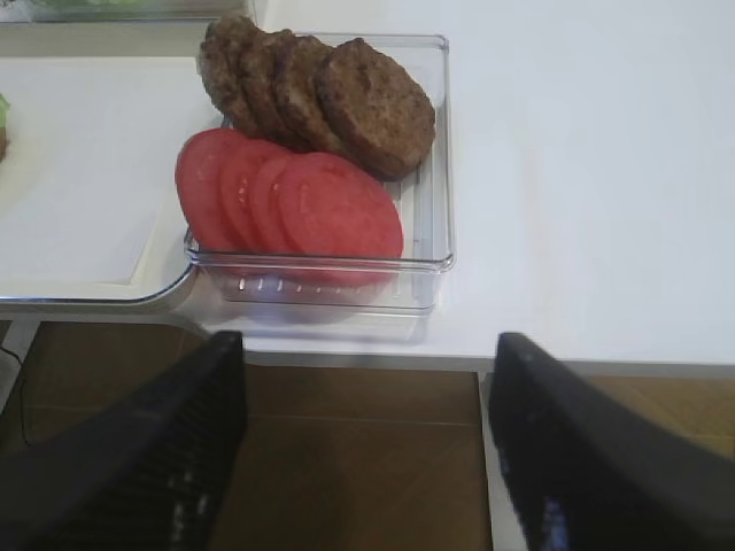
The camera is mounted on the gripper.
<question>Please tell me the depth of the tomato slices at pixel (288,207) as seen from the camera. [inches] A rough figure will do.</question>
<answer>11 inches</answer>
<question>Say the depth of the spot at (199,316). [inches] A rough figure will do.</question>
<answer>12 inches</answer>
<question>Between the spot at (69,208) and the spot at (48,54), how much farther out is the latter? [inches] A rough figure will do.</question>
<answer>4 inches</answer>
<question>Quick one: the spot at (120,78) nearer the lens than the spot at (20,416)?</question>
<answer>yes</answer>
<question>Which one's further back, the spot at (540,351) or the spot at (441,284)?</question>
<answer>the spot at (441,284)</answer>
